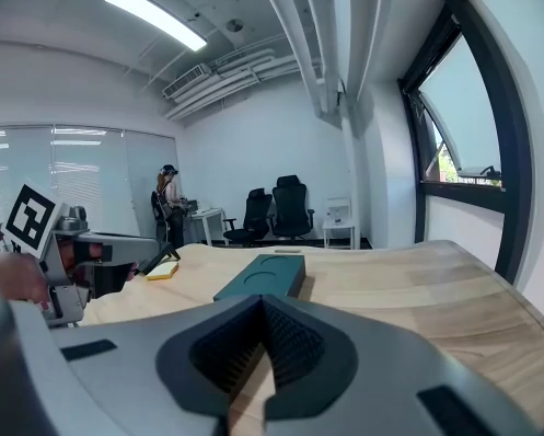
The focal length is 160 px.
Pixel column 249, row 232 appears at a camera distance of 235 centimetres.
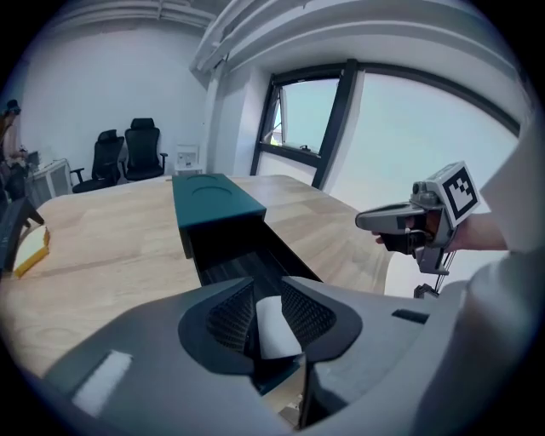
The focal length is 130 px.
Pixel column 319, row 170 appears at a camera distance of 94 centimetres.
